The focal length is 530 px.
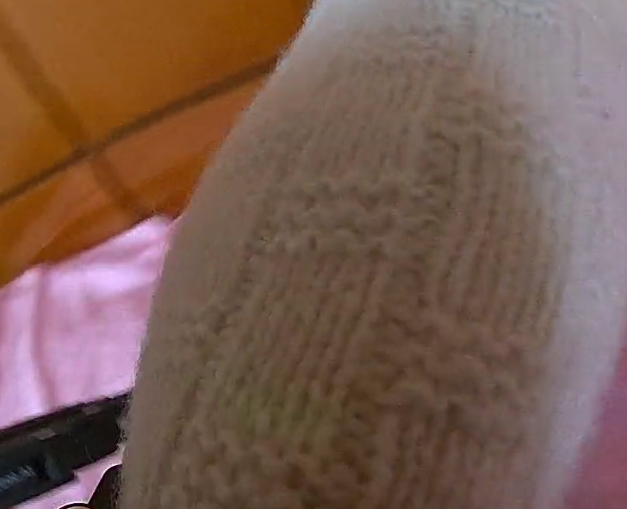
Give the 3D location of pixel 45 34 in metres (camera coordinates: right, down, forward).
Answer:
(-0.321, -0.274, 0.550)

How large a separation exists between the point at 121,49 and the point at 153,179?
0.19m

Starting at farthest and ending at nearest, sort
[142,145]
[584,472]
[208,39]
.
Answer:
[142,145]
[208,39]
[584,472]

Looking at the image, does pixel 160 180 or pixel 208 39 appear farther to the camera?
pixel 160 180

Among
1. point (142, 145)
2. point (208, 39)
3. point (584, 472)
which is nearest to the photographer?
point (584, 472)

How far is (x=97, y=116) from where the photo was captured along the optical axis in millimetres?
628

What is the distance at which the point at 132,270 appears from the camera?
0.62 meters

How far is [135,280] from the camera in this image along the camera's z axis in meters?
0.60

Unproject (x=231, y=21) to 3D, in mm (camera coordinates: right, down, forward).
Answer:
(-78, -228, 480)

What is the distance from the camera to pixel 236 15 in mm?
476

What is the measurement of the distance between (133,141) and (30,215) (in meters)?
0.33

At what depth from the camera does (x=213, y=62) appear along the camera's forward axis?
0.52 metres

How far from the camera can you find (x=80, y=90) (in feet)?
1.98

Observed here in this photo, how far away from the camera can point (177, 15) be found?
0.49m

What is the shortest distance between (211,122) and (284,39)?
0.483 ft

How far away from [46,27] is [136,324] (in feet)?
1.23

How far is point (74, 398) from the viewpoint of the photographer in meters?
0.49

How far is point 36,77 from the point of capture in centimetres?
60.7

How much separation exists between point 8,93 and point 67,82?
0.13 m

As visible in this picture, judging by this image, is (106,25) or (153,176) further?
(153,176)

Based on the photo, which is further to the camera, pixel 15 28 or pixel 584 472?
pixel 15 28

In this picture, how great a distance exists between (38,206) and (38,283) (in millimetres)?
139

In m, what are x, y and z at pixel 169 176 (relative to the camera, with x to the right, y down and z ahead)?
(-0.186, -0.102, 0.669)
